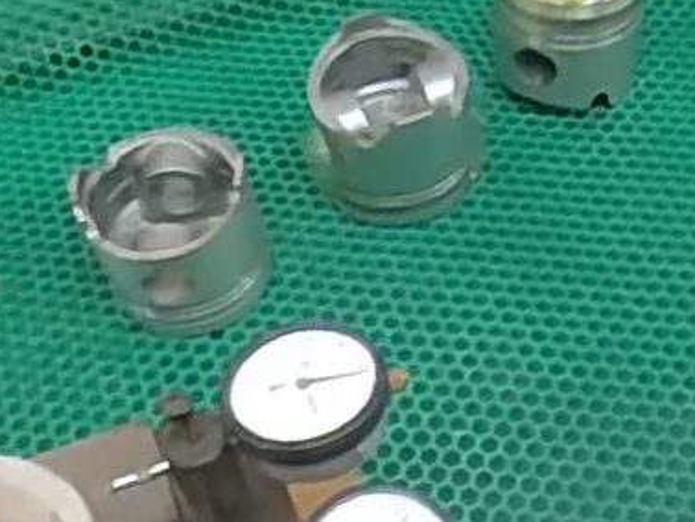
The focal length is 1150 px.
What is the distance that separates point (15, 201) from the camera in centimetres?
85.7

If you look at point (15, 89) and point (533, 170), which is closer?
point (533, 170)

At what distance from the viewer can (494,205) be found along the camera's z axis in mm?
741

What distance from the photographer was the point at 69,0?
83.0cm

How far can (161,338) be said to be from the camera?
27.51 inches

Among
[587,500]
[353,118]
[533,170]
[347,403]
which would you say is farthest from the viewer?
[533,170]

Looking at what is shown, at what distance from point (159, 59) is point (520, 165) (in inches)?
11.15

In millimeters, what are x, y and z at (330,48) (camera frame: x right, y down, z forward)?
(-10, -130, 718)

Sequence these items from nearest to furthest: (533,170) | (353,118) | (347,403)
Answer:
1. (347,403)
2. (353,118)
3. (533,170)

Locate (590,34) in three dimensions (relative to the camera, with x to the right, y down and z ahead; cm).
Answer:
(15.6, -14.5, 73.9)

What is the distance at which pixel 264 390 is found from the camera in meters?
0.39

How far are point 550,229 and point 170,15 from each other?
0.33m

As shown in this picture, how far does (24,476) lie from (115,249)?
0.906 feet

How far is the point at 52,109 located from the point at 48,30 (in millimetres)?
56

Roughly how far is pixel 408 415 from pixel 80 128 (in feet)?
1.19

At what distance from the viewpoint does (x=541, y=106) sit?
2.541 feet

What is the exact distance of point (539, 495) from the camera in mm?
610

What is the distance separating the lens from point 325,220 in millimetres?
741

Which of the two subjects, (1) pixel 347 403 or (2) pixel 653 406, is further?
(2) pixel 653 406

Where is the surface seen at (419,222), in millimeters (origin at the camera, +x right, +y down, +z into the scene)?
(46, -25, 736)

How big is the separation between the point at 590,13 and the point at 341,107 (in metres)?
0.17

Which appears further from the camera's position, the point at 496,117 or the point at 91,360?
the point at 496,117

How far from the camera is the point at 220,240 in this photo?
647 millimetres
